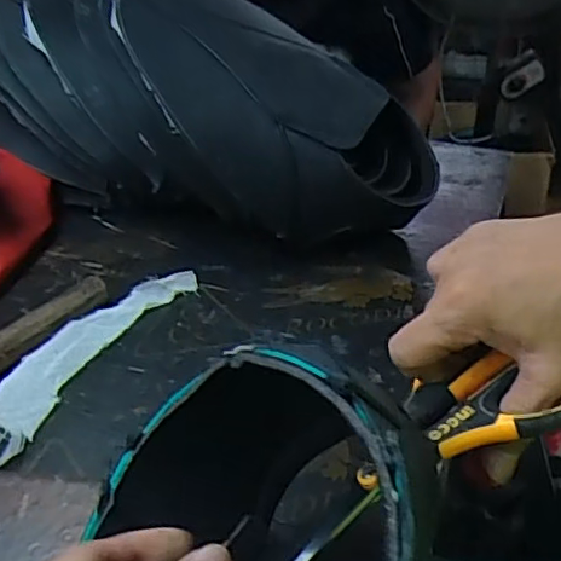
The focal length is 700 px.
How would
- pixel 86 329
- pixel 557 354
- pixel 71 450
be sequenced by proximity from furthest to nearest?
pixel 86 329, pixel 71 450, pixel 557 354

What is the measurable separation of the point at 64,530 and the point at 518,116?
1978 mm

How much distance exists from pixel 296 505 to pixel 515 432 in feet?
0.40

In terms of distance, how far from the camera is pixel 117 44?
0.52 meters

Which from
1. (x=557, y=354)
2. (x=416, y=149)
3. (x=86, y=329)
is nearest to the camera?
(x=557, y=354)

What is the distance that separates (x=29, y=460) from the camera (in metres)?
0.39

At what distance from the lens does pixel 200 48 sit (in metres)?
0.52

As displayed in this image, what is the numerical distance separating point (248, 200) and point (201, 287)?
0.07 metres

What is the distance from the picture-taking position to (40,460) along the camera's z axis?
1.272 feet

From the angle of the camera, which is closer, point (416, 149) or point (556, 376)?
point (556, 376)

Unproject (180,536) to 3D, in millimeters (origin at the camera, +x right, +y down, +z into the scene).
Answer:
(-39, 101, 276)

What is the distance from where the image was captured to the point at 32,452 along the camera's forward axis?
39.3 centimetres

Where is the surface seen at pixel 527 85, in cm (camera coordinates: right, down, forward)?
(48.5, -38.3, 136.5)

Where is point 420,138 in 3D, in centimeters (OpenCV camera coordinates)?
(10.9, -11.1, 54.6)

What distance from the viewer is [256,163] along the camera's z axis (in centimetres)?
51.0

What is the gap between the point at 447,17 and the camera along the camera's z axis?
4.618ft

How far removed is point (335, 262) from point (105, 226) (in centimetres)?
20.5

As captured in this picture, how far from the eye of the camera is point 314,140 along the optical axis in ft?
1.65

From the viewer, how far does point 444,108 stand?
2019 millimetres

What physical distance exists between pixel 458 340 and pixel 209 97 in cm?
28.9

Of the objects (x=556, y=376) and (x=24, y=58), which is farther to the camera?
(x=24, y=58)

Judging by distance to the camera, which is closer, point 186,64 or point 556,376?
point 556,376

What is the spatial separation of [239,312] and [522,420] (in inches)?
9.56
